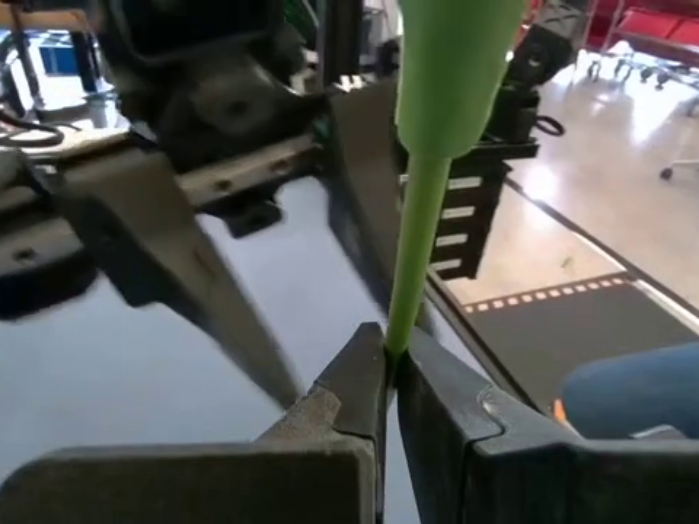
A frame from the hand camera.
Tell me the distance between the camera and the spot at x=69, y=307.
Roughly 31.8 cm from the viewpoint.
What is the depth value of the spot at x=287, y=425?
The camera is 6.2 cm from the spot at x=287, y=425.
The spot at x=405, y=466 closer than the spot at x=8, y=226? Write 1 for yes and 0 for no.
0
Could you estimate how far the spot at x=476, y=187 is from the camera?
59.9 cm from the camera.
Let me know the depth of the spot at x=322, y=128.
It's 16.1 cm away.
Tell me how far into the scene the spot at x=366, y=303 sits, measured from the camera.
It's about 34.7 cm away.
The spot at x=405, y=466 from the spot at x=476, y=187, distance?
43.0 cm or so.
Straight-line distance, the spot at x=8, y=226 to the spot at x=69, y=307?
That's roughly 21.1 cm.
